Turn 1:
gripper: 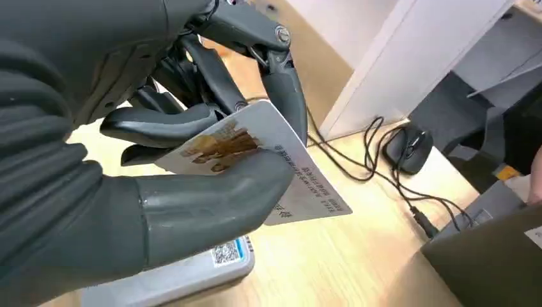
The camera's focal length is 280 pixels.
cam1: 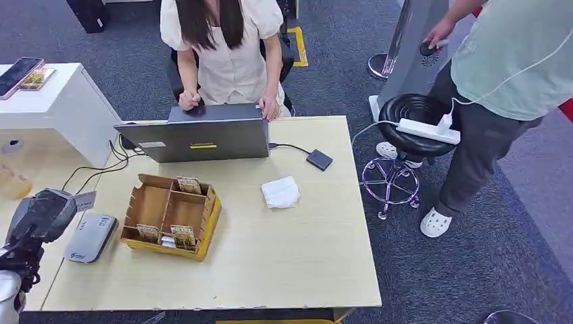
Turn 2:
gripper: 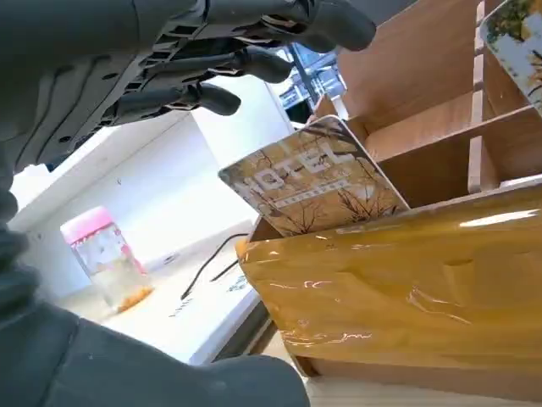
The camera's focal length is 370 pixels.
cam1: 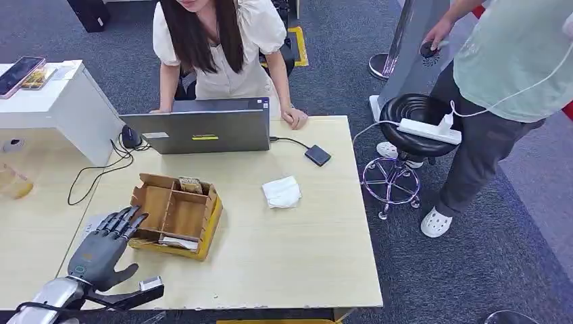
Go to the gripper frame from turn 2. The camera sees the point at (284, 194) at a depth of 11.3 centimeters.
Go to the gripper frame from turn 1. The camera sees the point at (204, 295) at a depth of 23.6 centimeters.
